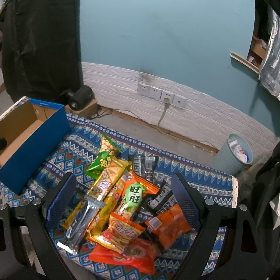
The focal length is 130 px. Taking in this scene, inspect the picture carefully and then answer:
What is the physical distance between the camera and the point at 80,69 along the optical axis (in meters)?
0.901

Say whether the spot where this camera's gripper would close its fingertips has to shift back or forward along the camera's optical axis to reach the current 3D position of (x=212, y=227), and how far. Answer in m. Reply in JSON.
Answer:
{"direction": "back", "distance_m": 0.078}

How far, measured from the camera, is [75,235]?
0.201 m

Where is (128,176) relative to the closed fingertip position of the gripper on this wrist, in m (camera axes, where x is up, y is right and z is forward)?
(-0.057, -0.014, 0.199)

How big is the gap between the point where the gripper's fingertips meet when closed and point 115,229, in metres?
0.159

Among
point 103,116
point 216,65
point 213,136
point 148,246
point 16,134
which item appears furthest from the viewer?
point 103,116

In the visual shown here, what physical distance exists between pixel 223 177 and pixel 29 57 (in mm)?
1088

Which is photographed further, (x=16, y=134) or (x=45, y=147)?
(x=16, y=134)

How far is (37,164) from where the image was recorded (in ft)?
1.022

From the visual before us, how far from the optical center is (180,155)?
3.070ft

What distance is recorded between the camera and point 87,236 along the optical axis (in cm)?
21.1

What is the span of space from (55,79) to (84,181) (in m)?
0.795

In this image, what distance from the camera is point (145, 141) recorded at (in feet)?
3.195

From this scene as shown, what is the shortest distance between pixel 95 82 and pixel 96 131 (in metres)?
0.723

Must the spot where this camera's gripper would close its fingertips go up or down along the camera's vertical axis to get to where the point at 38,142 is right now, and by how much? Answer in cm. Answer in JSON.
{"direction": "up", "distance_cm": 2.9}

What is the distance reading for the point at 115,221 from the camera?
0.228 metres

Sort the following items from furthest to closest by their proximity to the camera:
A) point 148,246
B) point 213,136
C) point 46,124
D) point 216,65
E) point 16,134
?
point 213,136
point 216,65
point 16,134
point 46,124
point 148,246

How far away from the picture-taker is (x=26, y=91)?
1.904 ft

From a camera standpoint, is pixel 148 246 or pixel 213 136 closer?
pixel 148 246

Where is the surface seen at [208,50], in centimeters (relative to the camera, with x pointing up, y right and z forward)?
(48.8, 40.1, 54.0)

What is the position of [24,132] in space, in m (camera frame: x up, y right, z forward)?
(0.032, -0.480, 0.404)

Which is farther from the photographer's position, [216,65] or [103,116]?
[103,116]

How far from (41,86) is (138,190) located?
86.4 cm

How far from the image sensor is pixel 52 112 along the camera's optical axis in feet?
1.324

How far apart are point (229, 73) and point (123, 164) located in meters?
0.764

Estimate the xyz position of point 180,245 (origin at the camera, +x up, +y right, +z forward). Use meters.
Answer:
(-0.272, 0.115, 0.257)

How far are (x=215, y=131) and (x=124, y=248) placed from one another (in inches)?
36.82
